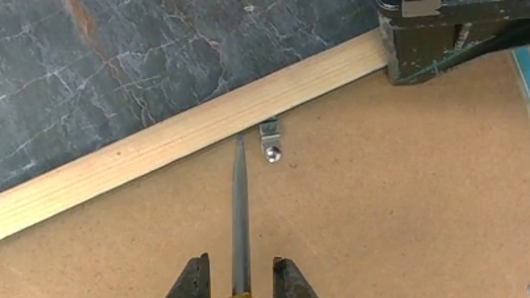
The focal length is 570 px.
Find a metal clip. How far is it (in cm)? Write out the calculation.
Position in the image: (268, 129)
Edge pixels: (267, 120), (274, 163)
Apparent size = √((274 - 267)² + (163 - 120)²) = 44 px
True size ≈ 1.7 cm
Distance = focal length · true size / apparent size = 570 · 1.7 / 44 = 22.0 cm
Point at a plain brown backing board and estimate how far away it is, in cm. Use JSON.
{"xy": [408, 202], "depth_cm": 23.5}
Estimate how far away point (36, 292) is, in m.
0.211
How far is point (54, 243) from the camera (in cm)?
21.2
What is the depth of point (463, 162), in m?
0.239
